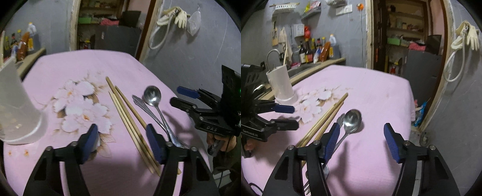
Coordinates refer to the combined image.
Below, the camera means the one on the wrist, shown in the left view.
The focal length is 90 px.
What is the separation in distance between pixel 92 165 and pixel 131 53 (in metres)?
1.375

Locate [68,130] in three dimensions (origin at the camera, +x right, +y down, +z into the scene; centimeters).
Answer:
(-8.5, 4.6, 12.7)

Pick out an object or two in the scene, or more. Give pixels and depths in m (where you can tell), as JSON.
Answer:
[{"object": "white utensil holder", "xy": [16, 108]}, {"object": "pink tablecloth", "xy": [84, 65], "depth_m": 0.271}, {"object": "chopsticks", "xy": [128, 119], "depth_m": 0.168}]

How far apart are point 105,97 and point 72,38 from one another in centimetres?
65.9

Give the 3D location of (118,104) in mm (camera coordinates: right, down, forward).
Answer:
(-5, 5, 190)

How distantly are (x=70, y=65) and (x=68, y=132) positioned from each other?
9.01 inches

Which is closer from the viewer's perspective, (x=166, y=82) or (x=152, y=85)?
(x=152, y=85)

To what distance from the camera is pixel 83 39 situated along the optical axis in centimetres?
146.9

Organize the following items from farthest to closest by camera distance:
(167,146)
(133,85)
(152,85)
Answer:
(133,85), (152,85), (167,146)

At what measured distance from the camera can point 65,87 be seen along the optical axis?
0.191 metres

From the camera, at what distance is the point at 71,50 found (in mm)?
578

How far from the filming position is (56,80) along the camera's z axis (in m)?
0.203

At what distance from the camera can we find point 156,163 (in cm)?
11.7

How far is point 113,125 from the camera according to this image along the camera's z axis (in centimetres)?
15.6

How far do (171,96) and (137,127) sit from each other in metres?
0.156

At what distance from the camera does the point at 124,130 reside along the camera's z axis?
0.154m

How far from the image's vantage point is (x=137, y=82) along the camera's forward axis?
0.254 meters

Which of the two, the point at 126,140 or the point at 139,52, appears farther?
the point at 139,52
